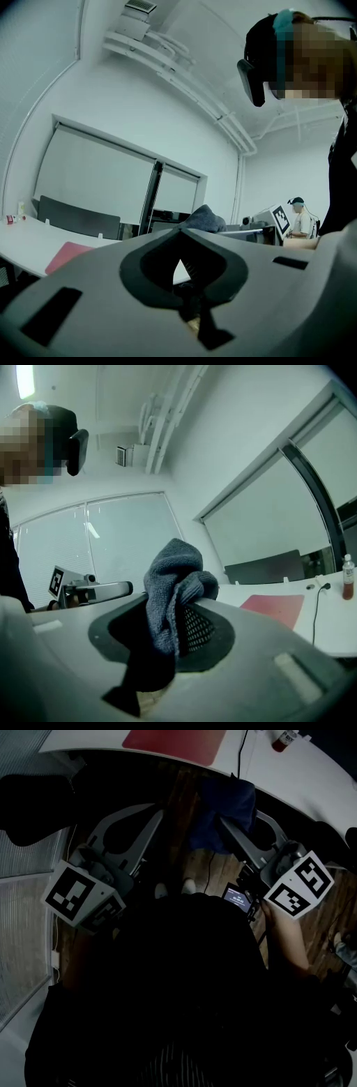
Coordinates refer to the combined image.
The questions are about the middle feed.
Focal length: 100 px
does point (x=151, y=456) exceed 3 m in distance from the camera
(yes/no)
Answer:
No.
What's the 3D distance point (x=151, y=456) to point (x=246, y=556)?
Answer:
199.4 cm.
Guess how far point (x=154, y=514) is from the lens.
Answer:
148.1 cm.
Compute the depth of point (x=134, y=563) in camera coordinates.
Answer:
119.9 cm.
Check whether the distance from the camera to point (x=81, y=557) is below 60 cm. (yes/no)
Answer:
No.
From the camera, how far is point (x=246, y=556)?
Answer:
119.3 cm.
